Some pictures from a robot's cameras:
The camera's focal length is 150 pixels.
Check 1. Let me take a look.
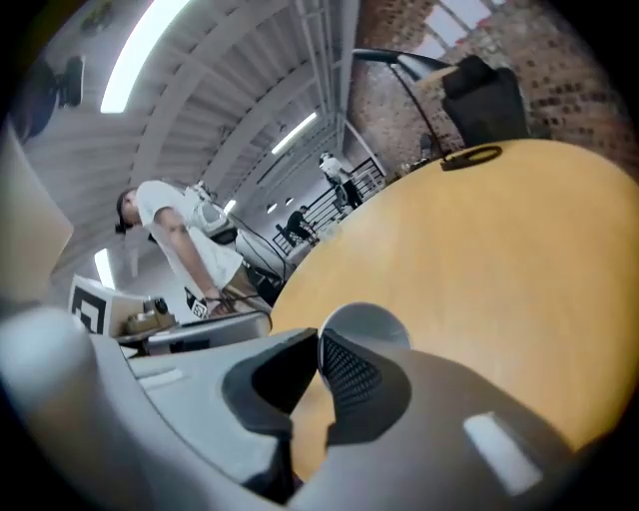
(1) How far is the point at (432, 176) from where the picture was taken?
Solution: Maybe 18 in.
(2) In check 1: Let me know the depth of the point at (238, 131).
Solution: About 83 in.
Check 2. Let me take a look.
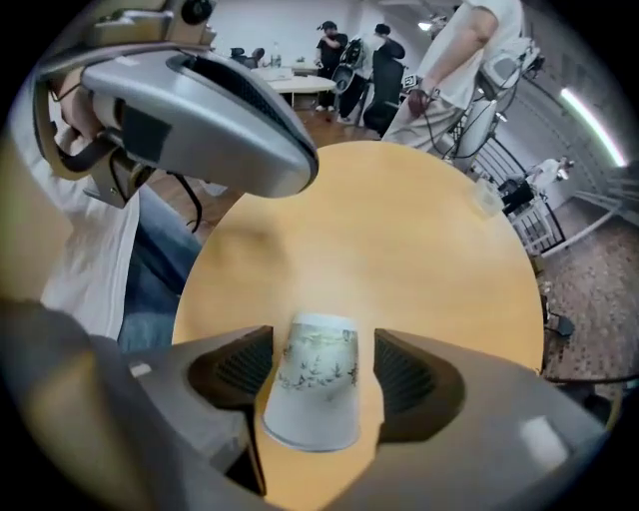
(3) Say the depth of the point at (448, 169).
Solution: 14 in.
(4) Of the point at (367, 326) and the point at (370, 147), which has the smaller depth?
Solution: That's the point at (367, 326).
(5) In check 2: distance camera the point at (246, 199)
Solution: Looks like 8 in.
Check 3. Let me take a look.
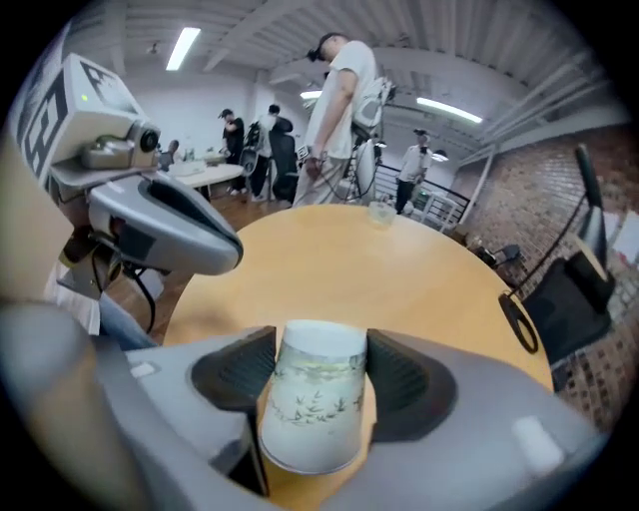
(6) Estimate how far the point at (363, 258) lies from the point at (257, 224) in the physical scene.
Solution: Looks like 11 in.
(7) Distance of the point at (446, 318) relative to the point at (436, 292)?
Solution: Somewhere around 3 in.
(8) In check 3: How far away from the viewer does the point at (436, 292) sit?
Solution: It's roughly 11 in from the lens.
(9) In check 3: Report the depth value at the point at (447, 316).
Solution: Depth: 9 in.
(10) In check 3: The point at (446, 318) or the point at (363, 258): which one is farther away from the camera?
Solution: The point at (363, 258).
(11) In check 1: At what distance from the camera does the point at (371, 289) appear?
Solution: I'd say 10 in.
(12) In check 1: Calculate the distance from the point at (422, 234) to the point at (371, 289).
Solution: Estimated: 6 in.
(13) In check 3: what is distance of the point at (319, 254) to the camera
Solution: That's 13 in.
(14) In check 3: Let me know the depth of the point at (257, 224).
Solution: 15 in.
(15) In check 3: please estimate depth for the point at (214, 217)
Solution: 4 in from the camera.
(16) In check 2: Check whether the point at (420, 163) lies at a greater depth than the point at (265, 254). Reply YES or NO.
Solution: YES
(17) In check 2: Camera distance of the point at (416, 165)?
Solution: It's about 12 in away.
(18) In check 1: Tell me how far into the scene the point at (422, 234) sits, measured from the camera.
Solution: Roughly 10 in from the viewpoint.
